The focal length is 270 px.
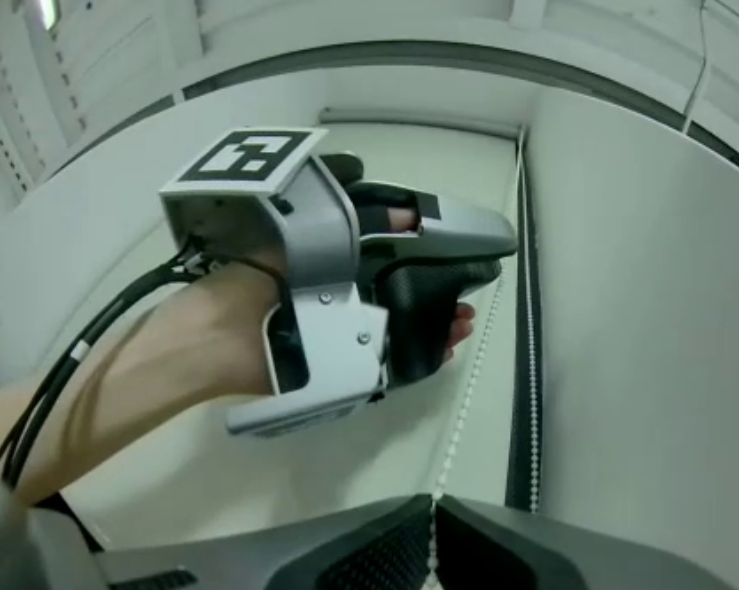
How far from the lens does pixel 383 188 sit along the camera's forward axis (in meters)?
0.157

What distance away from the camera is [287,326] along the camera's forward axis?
14.0cm

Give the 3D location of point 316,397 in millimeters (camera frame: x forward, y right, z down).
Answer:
(120, -26, 46)

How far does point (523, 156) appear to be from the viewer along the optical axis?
2.380 ft

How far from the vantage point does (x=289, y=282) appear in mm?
136

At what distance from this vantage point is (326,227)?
13.6cm

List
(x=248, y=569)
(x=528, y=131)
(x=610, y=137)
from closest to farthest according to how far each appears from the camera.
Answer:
(x=248, y=569) → (x=610, y=137) → (x=528, y=131)

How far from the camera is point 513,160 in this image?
677 millimetres

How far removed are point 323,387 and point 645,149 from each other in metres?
0.263

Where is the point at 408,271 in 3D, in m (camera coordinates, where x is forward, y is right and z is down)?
(0.158, 0.022, -0.014)

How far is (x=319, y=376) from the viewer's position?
12.3 cm

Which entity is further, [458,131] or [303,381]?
[458,131]

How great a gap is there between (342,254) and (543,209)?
1.383 feet

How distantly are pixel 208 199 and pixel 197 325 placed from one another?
0.071 m

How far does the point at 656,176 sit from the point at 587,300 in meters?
0.114

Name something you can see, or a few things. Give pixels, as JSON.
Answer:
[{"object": "chain", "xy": [470, 374]}]

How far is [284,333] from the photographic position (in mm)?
141
